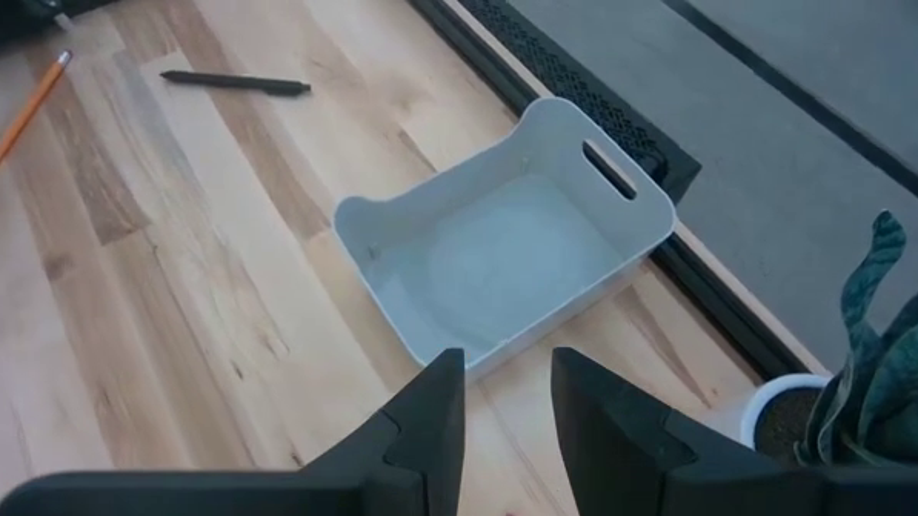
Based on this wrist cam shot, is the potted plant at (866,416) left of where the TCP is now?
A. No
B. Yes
A.
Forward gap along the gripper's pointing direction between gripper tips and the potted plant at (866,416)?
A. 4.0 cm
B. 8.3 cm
B.
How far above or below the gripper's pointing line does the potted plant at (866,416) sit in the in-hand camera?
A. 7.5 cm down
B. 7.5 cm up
A.
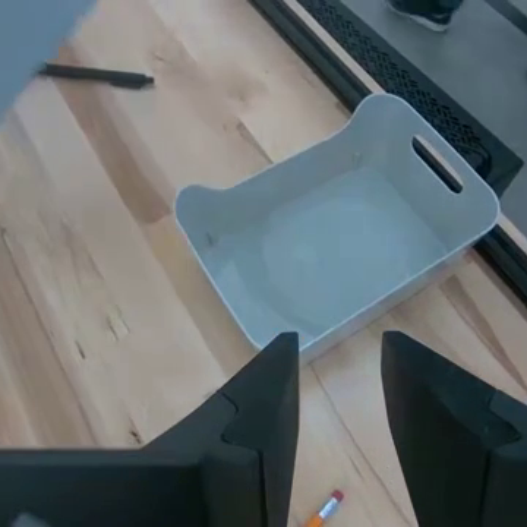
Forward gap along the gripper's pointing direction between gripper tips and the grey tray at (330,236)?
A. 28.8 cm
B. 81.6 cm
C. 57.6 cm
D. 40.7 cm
A.
